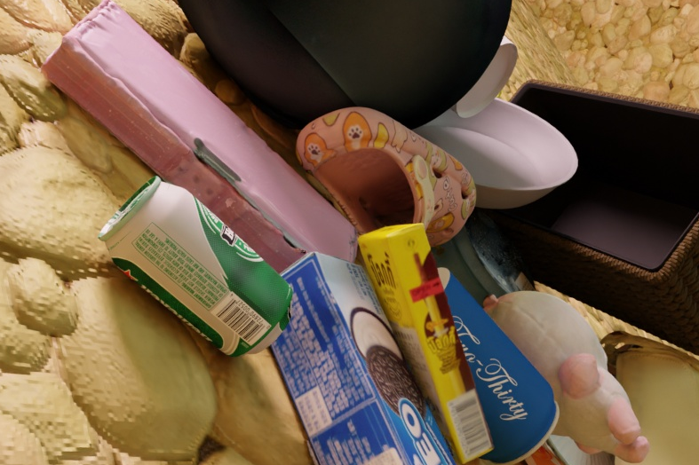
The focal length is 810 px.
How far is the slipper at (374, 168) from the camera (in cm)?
63.3
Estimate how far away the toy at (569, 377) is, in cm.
67.8
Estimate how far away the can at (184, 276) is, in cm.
43.3
